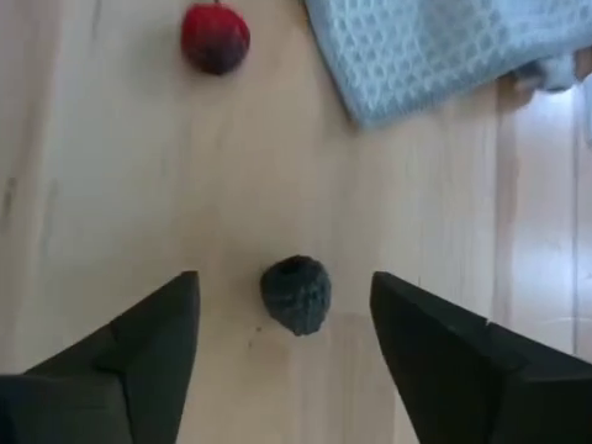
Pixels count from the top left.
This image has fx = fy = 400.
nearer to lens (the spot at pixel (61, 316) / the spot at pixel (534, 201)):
The spot at pixel (61, 316)
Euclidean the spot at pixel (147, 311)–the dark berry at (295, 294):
0.065 m
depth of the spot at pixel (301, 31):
0.161 m
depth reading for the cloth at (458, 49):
0.175 m
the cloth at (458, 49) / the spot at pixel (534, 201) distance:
0.079 m
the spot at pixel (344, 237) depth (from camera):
0.165 m
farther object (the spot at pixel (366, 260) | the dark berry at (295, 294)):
The spot at pixel (366, 260)
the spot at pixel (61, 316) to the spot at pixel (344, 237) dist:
0.108 m
